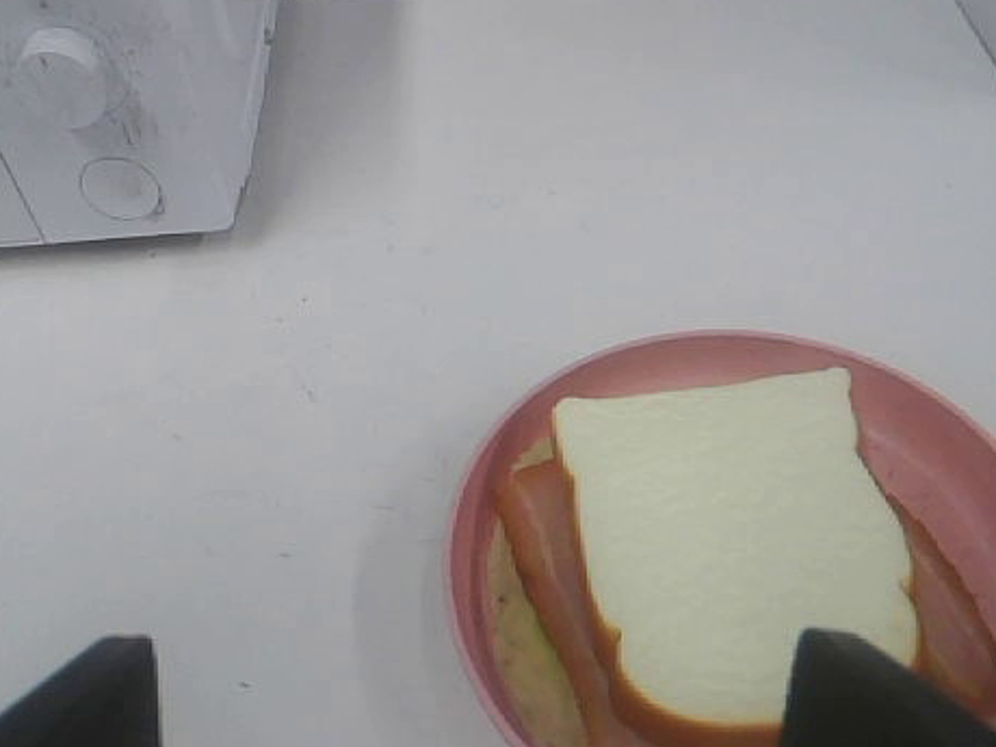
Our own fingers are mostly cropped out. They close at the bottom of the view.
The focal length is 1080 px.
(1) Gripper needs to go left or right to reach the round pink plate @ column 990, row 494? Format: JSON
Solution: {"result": "right"}
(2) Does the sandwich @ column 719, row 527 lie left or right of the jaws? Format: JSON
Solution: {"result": "right"}
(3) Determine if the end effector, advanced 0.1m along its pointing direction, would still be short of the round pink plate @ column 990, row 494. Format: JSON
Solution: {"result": true}
